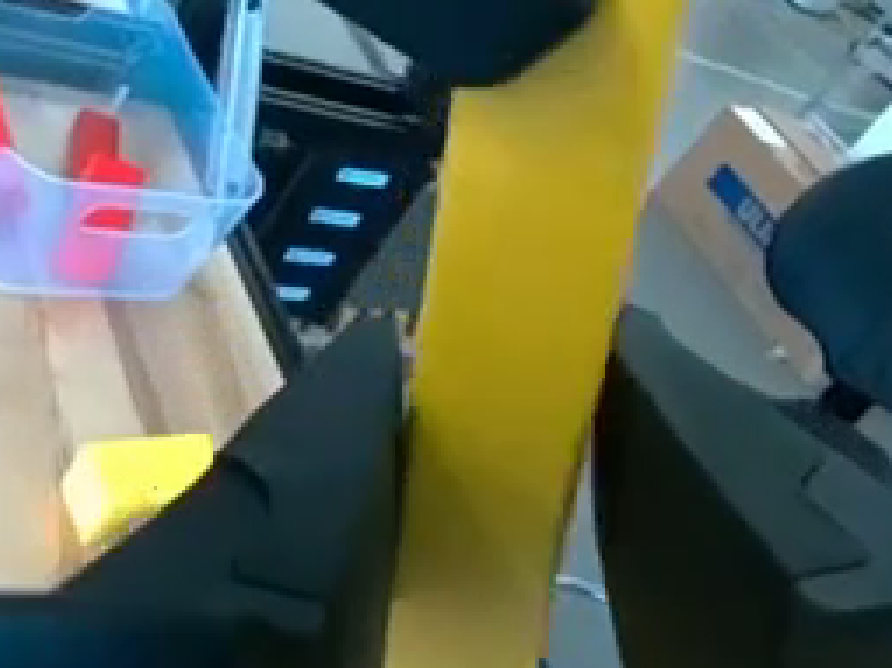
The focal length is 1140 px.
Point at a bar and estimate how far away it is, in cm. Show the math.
Position in the image: (554, 204)
Edge pixels: (425, 296), (609, 338)
Size in pixels = √((609 - 425)² + (338 - 296)²) = 189 px
Physical size ≈ 1.5 cm
Distance from the camera = focal length × physical size / size in pixels = 1140 × 1.5 / 189 = 9.0 cm
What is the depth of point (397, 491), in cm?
9.3
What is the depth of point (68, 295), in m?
0.576
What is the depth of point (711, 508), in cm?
7.3
